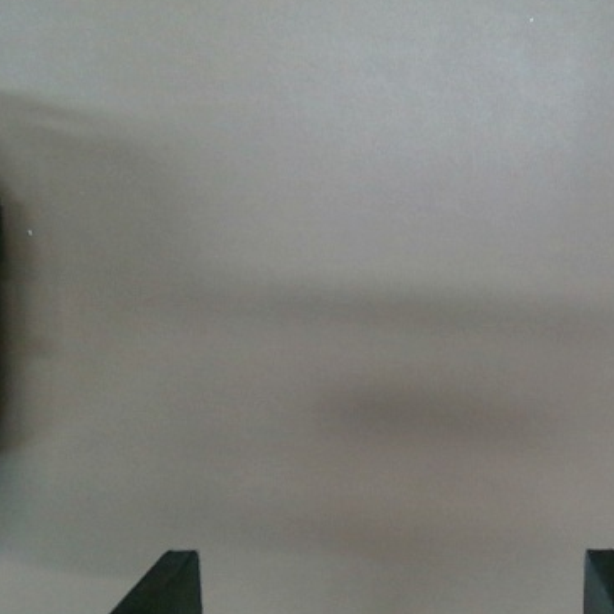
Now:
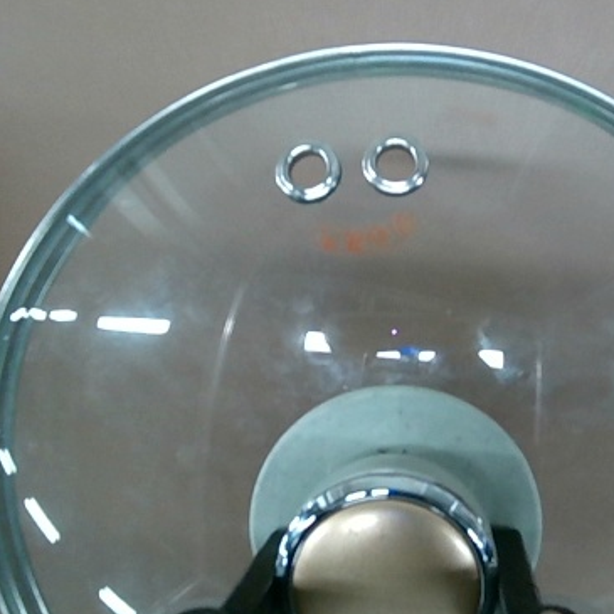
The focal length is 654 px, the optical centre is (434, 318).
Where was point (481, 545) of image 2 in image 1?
moved
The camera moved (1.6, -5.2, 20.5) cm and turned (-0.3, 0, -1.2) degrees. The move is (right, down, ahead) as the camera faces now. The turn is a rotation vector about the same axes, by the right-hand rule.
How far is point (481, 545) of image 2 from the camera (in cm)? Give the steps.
Same point in image 1: it moved, so can't triangulate
Depth by eye ≈ 13.1 cm
